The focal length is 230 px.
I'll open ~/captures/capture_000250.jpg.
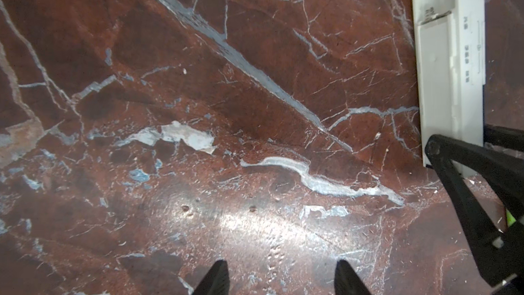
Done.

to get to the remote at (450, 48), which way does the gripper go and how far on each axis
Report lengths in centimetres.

9.9 cm right / 7.5 cm up / 7.8 cm forward

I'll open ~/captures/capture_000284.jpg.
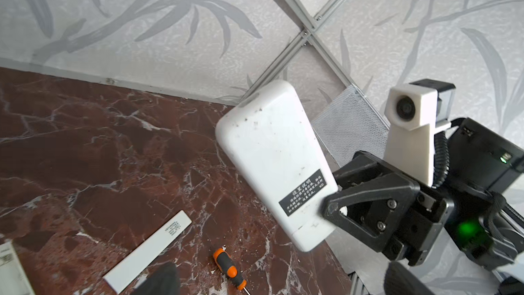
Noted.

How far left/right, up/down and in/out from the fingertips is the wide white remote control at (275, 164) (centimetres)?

0.3 cm left / 1.2 cm up / 6.4 cm forward

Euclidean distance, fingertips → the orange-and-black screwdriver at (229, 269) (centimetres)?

37.0 cm

